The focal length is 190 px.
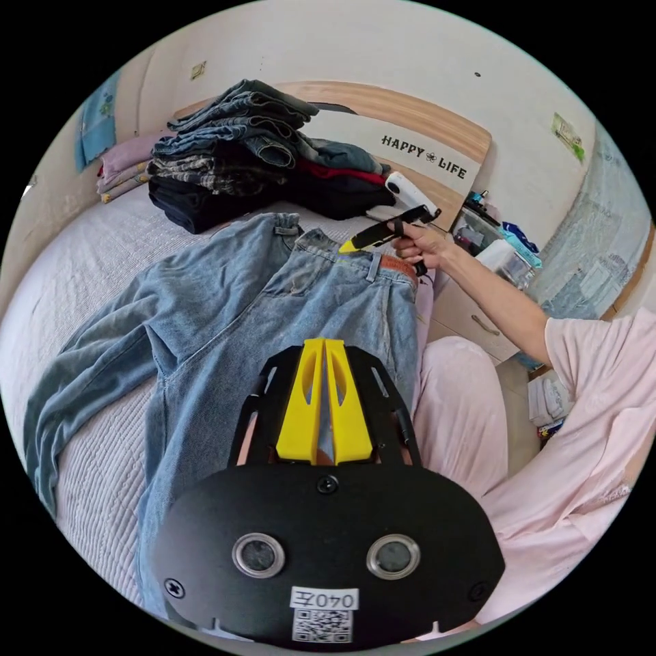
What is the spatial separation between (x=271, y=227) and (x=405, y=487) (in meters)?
0.467

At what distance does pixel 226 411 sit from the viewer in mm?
227

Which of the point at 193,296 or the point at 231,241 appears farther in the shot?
the point at 231,241

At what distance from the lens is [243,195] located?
1.613 feet

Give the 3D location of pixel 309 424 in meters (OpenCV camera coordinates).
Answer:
(-0.008, 0.035, 0.071)

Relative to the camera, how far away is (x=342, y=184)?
548mm

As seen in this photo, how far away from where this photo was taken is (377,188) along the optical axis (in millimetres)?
678

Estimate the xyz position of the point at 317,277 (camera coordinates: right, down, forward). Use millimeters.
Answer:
(-26, -108, 353)

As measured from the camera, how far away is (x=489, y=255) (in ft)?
2.061

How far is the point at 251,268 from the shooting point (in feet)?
1.061

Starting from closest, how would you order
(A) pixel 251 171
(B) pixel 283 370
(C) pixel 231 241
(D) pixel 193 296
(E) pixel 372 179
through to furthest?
1. (B) pixel 283 370
2. (D) pixel 193 296
3. (C) pixel 231 241
4. (A) pixel 251 171
5. (E) pixel 372 179

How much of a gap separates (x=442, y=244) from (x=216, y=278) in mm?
416

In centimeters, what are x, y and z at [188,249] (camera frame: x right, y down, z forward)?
(-29.5, -17.7, 30.9)

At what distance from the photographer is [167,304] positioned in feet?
0.761

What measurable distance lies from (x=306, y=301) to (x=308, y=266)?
0.254 feet

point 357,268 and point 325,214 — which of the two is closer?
point 357,268

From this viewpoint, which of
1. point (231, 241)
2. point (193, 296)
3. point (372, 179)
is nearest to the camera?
point (193, 296)

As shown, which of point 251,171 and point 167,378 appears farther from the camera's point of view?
point 251,171

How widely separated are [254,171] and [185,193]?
0.233m

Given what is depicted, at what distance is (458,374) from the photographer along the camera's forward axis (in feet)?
0.961

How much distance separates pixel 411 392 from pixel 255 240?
16.16 inches

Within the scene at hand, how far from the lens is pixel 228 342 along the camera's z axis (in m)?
0.260

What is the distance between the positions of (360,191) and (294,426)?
0.814 m
